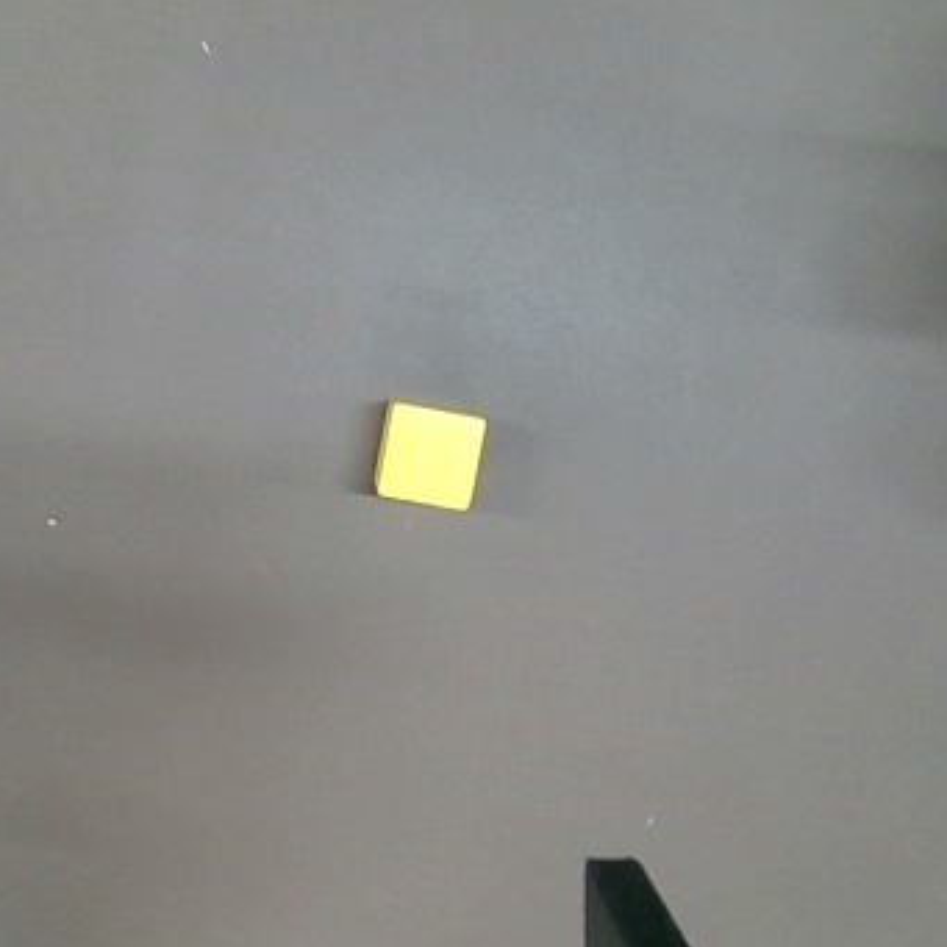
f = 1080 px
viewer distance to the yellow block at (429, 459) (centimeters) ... 56.1
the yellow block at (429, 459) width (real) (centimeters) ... 5.1
